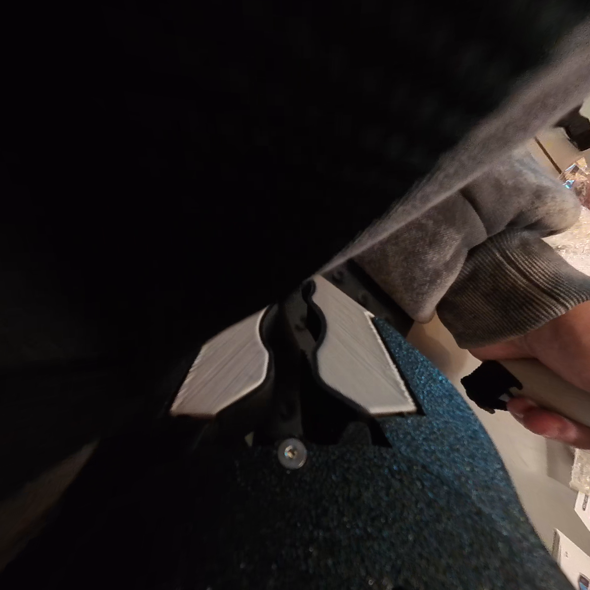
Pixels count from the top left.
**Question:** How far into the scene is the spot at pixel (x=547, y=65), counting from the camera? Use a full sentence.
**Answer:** Looking through the camera, the spot at pixel (x=547, y=65) is about 1.2 in away.

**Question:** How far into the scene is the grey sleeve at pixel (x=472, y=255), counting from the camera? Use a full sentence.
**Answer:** Looking through the camera, the grey sleeve at pixel (x=472, y=255) is about 5.6 in away.

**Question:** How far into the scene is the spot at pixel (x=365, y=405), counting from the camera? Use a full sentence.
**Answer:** Looking through the camera, the spot at pixel (x=365, y=405) is about 2.5 in away.

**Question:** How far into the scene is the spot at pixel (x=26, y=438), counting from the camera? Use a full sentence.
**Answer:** Looking through the camera, the spot at pixel (x=26, y=438) is about 2.7 in away.

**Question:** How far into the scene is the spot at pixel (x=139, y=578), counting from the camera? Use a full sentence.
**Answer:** Looking through the camera, the spot at pixel (x=139, y=578) is about 1.5 in away.

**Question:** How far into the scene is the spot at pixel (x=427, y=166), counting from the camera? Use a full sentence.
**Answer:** Looking through the camera, the spot at pixel (x=427, y=166) is about 1.6 in away.

